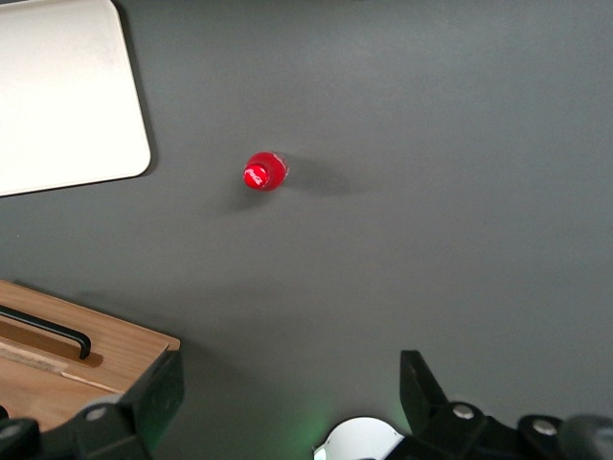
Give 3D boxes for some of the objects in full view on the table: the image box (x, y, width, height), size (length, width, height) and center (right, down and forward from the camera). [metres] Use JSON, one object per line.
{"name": "red bottle", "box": [243, 151, 45, 40], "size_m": [0.046, 0.040, 0.190], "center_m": [-0.050, -0.084, 0.509]}

